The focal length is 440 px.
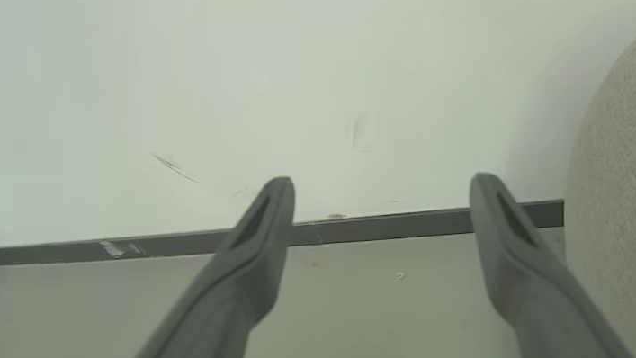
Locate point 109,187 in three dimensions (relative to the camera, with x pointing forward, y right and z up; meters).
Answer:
(0.638, -0.283, -0.011)

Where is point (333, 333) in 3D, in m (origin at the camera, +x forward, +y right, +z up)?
(0.523, 0.020, -0.179)

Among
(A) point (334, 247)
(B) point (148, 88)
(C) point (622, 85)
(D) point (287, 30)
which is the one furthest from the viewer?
(A) point (334, 247)

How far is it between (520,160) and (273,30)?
0.29 m

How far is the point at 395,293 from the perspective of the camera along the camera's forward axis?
20.95 inches

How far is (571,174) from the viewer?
12.41 inches

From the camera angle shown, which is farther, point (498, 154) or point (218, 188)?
point (218, 188)

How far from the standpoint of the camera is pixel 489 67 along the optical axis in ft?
1.31

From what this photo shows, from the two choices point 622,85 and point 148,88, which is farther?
point 148,88

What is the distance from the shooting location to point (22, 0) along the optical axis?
1.490 feet

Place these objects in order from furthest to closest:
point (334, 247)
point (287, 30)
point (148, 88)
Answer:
point (334, 247), point (148, 88), point (287, 30)

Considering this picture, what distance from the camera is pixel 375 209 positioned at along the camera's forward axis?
1.859 feet

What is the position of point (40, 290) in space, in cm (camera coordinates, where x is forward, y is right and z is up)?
(75.9, -44.5, -18.1)

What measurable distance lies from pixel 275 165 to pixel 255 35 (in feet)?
0.55

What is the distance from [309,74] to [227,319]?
39.1 cm

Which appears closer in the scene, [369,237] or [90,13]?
[90,13]

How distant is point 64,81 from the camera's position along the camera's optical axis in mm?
517

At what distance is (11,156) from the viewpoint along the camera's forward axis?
0.63m

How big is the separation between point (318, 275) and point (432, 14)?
358 millimetres

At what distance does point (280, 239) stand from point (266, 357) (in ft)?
1.57

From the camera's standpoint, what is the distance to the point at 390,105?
17.82 inches

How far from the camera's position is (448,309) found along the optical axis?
49.6 centimetres

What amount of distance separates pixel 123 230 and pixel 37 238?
18.1 centimetres
